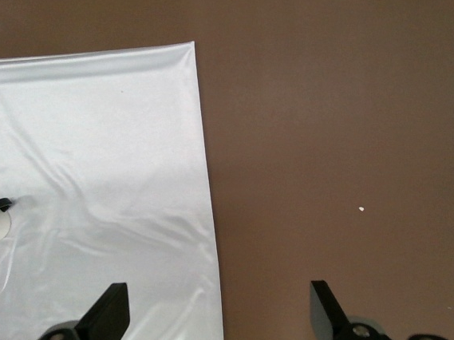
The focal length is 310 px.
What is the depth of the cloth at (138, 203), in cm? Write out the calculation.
Physical size: about 39.3 cm
Edge pixels: (15, 203), (210, 203)
Apparent size = 210 - 15 = 195 px
Distance from the camera = focal length * physical size / apparent size = 310 * 39.3 / 195 = 62.5 cm
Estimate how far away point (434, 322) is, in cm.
65.7
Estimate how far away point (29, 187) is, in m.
0.61
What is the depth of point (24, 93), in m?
0.59
